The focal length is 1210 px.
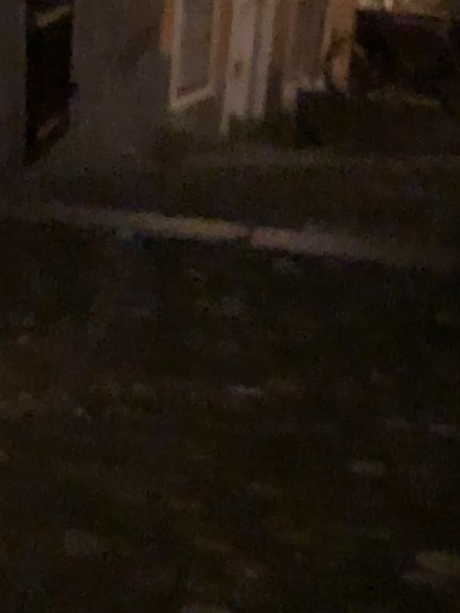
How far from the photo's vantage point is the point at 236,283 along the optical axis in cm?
459

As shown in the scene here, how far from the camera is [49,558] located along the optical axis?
245 centimetres

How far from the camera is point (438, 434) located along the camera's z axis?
3348mm

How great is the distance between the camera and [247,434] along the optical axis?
3.20 m

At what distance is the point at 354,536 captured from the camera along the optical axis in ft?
8.92

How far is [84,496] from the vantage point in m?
2.73

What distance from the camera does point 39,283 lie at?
429cm
